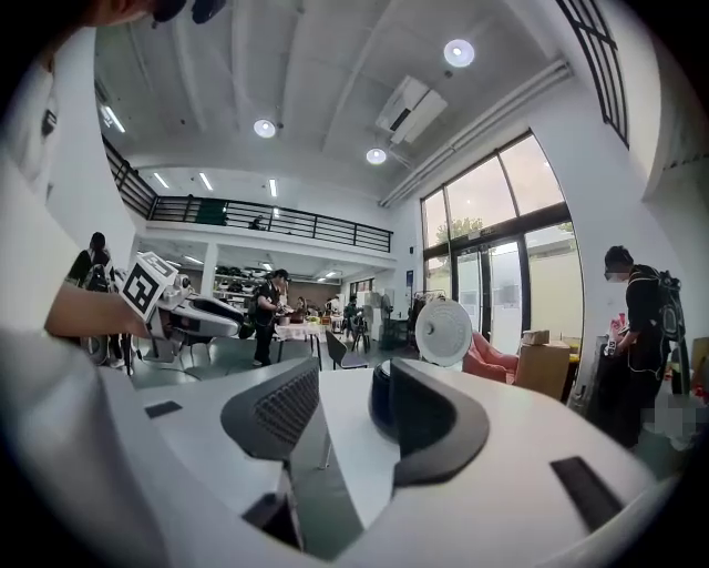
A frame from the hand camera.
By how much does the camera's distance to point (454, 172) exceed its distance to the cooker located at (380, 405)?
A) 4.74 m B) 3.01 m

B

What distance separates point (337, 183) from the camera?
A) 4.87 m B) 2.83 m C) 1.64 m

A

I need to know which is nearer the camera, point (392, 200) or point (291, 156).
A) point (291, 156) B) point (392, 200)

A

Is it the case that point (495, 291) is closer to the camera than point (427, 198)?
A) Yes B) No

A

At what distance from the camera does point (326, 247) appear?
A) 4.41 m B) 6.49 m

A

distance from point (427, 198) to point (326, 247)?
A) 11.37 m B) 6.16 m C) 1.81 m D) 3.34 m

D

